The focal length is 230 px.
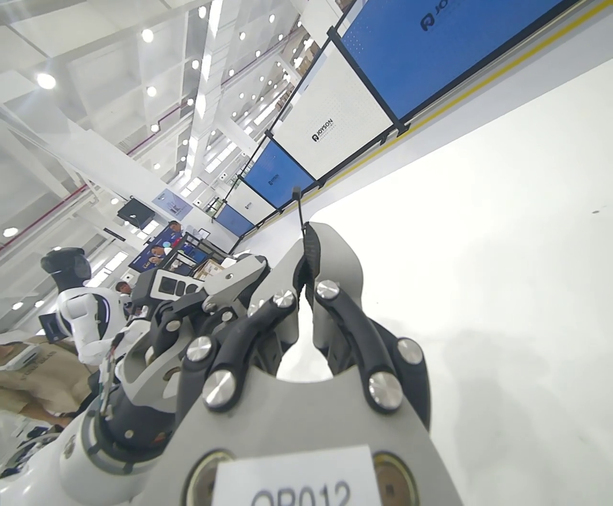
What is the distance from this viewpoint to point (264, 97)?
675.6 centimetres

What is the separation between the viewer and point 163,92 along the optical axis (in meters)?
6.06

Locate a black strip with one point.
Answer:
(301, 212)

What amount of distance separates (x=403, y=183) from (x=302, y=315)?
0.30 metres

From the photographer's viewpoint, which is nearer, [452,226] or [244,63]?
[452,226]

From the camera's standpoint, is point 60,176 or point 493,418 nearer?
point 493,418

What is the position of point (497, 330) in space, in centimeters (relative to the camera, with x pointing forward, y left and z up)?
(16.8, -14.7, -7.0)

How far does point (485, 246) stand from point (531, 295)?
0.06m

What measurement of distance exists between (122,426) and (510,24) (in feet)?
8.11

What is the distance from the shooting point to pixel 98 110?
207.03 inches

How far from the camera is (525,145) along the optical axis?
0.25 meters

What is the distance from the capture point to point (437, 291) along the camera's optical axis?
225mm

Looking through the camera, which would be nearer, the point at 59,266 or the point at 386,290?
the point at 386,290

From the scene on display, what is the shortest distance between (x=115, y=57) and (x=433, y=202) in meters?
7.53

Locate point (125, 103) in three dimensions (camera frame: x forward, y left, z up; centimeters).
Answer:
(563.3, 490.2, 365.5)

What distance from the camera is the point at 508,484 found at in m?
0.12

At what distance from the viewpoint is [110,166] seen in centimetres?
479.6

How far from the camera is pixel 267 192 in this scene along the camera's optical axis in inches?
156.36
